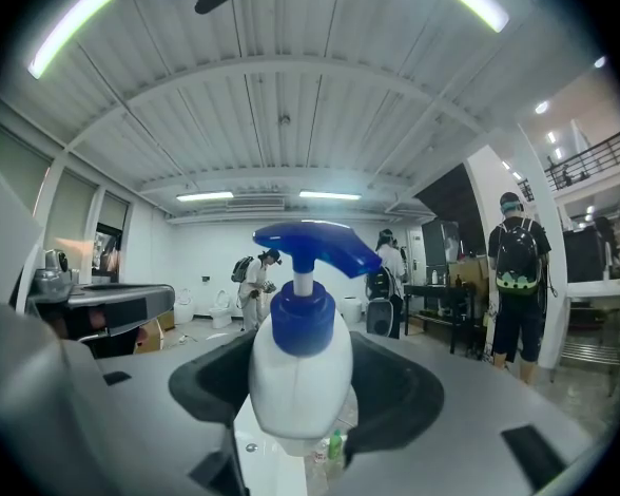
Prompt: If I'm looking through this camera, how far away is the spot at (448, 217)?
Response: 283.6 centimetres

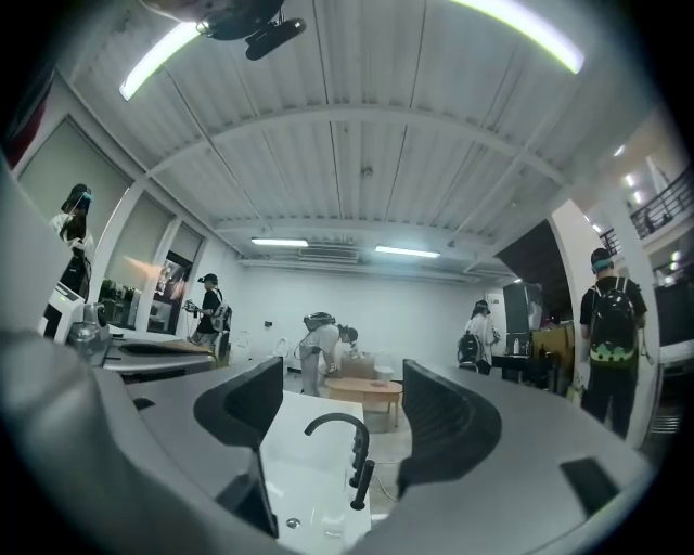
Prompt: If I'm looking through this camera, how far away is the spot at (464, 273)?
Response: 342.3 centimetres

